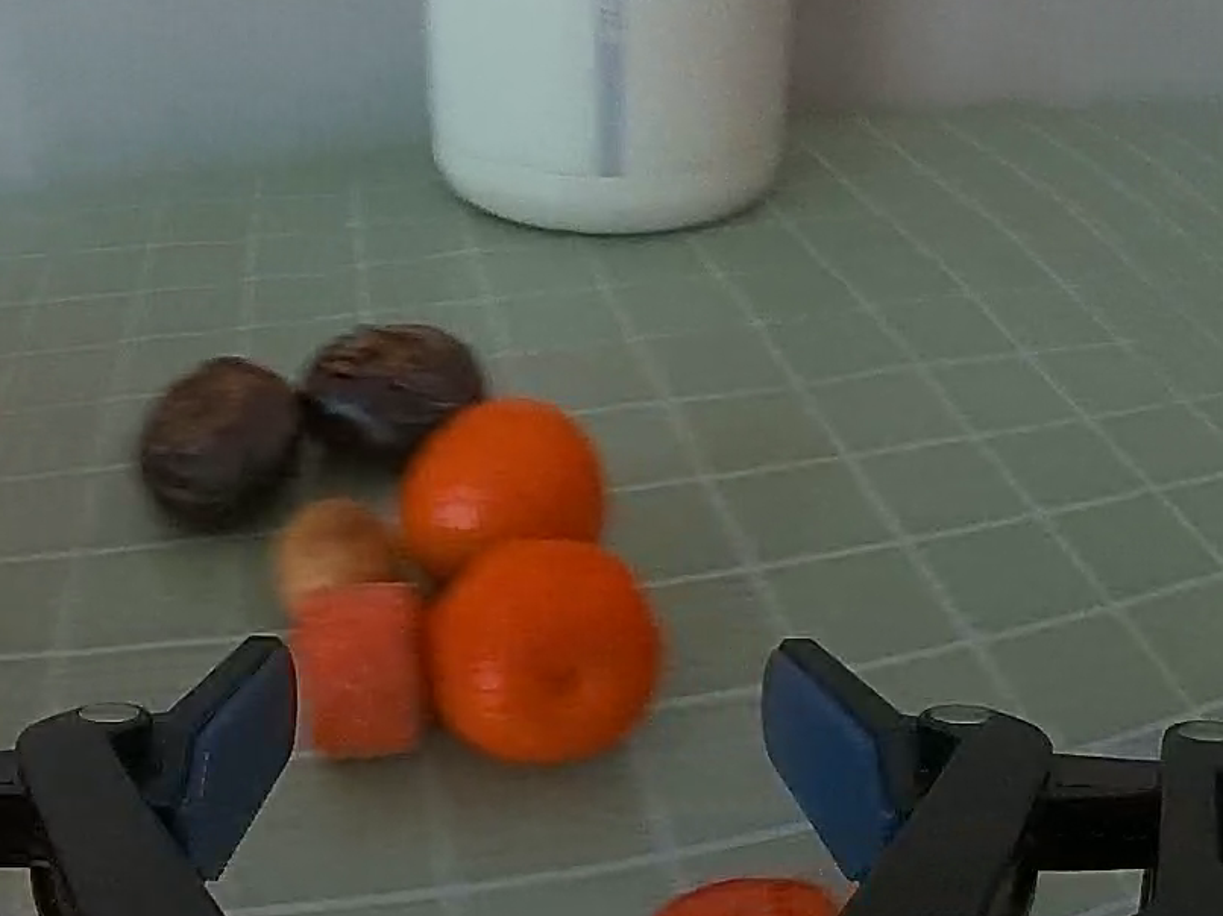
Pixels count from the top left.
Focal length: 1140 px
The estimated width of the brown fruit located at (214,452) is 3.9 centimetres.
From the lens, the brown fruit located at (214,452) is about 24.2 centimetres away.
